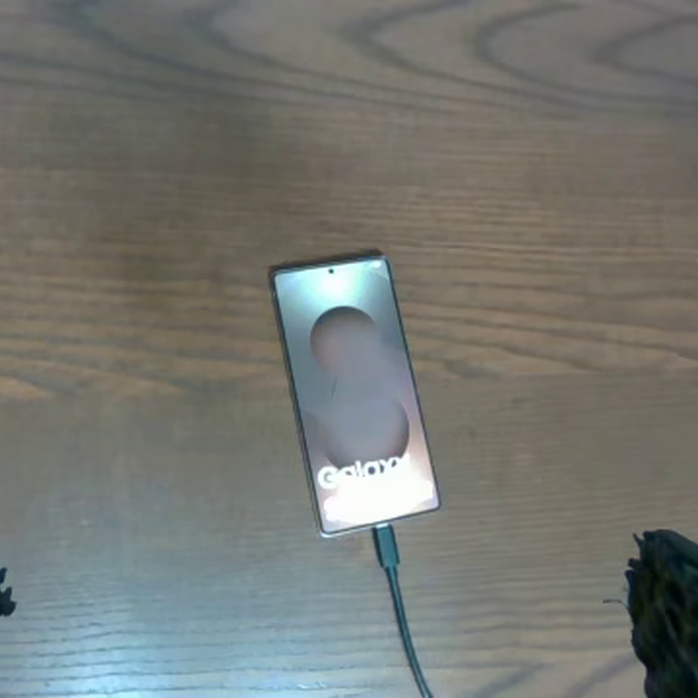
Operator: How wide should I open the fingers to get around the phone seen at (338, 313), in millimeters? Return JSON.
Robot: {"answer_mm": 75}
